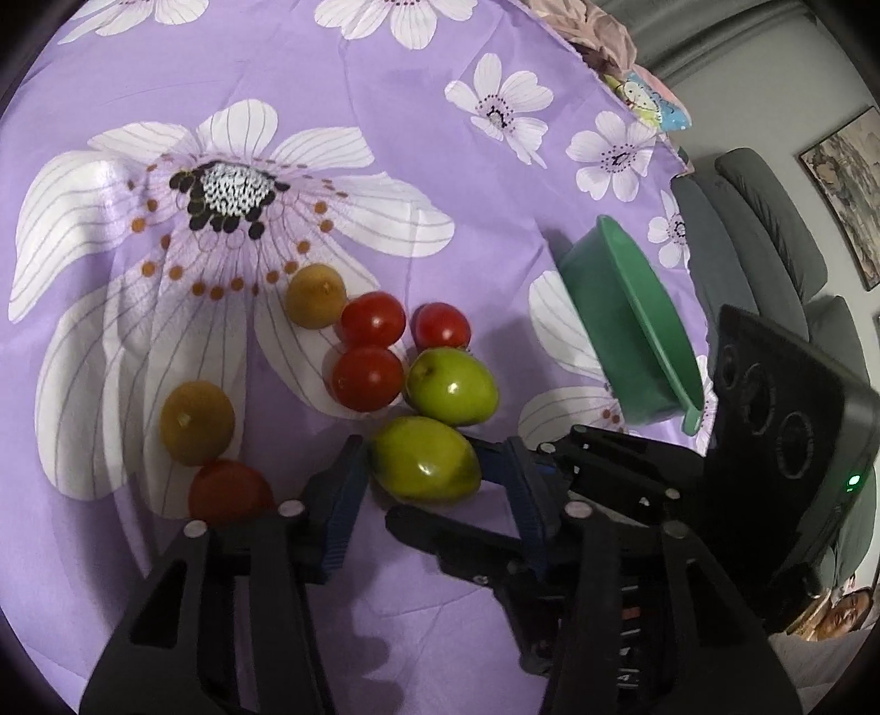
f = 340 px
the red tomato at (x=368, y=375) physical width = 2.8 centimeters
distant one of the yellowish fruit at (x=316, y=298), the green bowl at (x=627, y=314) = The green bowl
